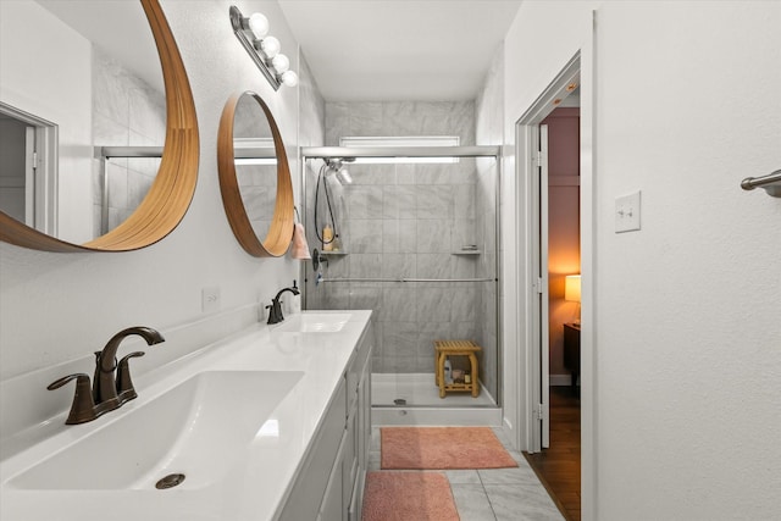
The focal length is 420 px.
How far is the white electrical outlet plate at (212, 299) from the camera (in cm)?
152.1
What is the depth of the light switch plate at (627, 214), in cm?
129.7
